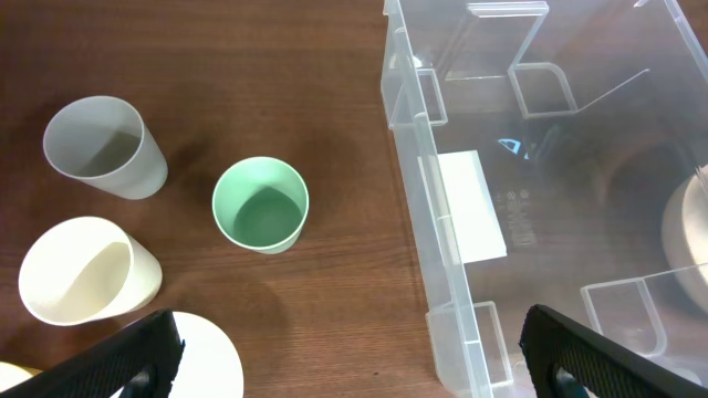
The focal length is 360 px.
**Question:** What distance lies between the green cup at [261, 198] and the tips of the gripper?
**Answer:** Close to 0.280 m.

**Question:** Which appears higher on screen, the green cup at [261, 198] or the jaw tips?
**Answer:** The green cup at [261, 198] is higher in the frame.

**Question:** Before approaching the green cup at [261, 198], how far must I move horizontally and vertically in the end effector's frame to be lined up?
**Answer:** Move 0.092 m to the left and 0.084 m down.

